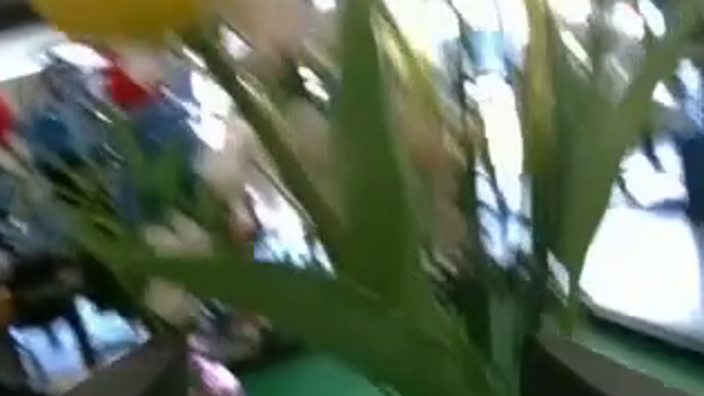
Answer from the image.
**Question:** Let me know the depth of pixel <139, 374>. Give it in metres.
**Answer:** 0.084 metres

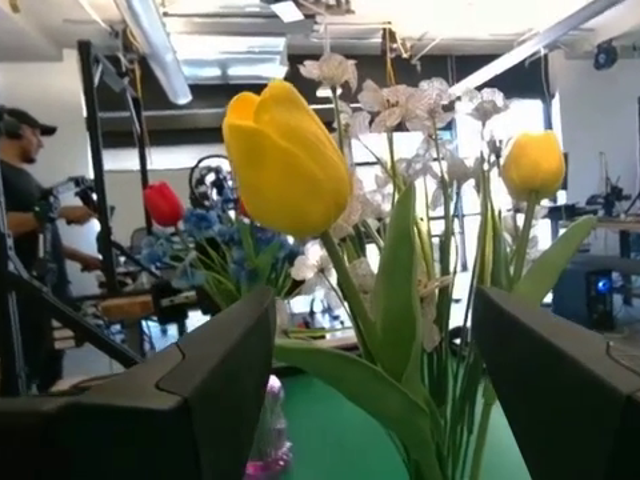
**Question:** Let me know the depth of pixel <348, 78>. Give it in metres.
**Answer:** 0.215 metres

